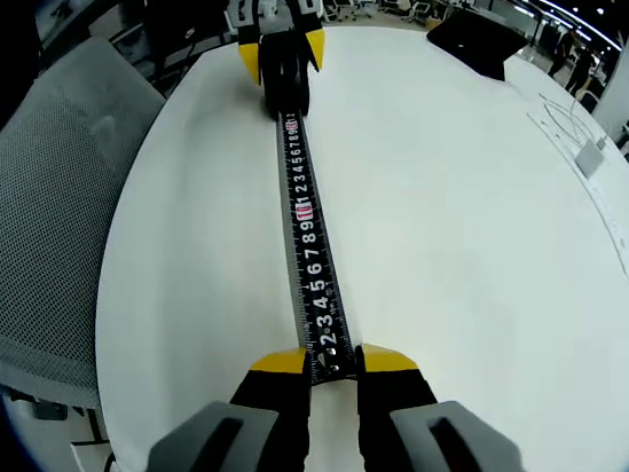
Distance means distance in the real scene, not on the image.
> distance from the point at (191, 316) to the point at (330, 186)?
5.4 in
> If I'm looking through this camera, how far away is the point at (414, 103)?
9.4 in
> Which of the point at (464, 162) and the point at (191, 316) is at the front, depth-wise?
the point at (191, 316)
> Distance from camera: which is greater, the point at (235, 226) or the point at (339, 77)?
the point at (339, 77)
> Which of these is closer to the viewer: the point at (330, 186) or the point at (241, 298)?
the point at (241, 298)
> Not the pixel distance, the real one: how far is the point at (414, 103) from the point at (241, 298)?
10.6 in
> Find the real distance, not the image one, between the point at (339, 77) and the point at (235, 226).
9.8 in
